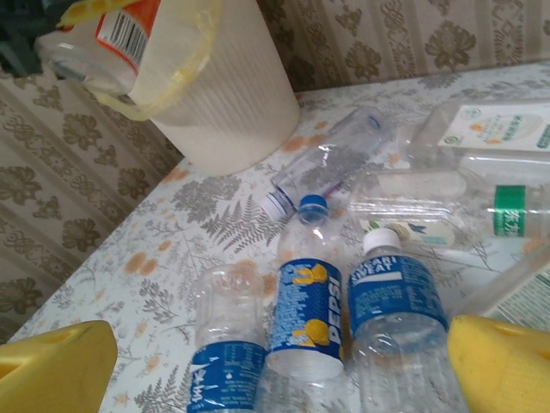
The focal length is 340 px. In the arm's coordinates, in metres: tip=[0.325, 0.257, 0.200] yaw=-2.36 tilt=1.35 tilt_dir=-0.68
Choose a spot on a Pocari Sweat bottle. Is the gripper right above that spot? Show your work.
Pocari Sweat bottle: at (398, 322)
Where the gripper would land: below the image
Offset right in the image ≈ 0.022 m
Offset up in the image ≈ 0.064 m
Image right, in the arm's axes = (cos(yaw), sin(yaw)) = (cos(-2.36), sin(-2.36)) = (-0.710, -0.704)
Image up, in the arm's axes = (-sin(yaw), cos(yaw)) = (0.704, -0.710)
Move = offset right × image right + offset up × image up = 0.022 × (-0.710, -0.704) + 0.064 × (0.704, -0.710) = (0.029, -0.061) m
New position = tip + move = (0.325, 0.257) + (0.029, -0.061) = (0.354, 0.196) m
Length of the move = √(0.029² + (-0.061)²) = 0.068 m
Lined up (within 0.02 m)? 0.068 ≥ 0.02, so no
